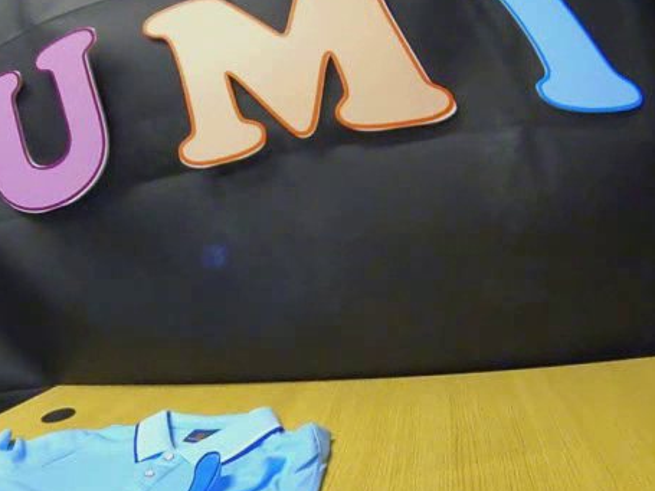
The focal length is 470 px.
Prompt: Any black cloth wall in view? Answer yes or no.
Response: yes

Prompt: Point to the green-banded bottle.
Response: This photo doesn't show any green-banded bottle.

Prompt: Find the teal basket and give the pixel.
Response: I don't see a teal basket.

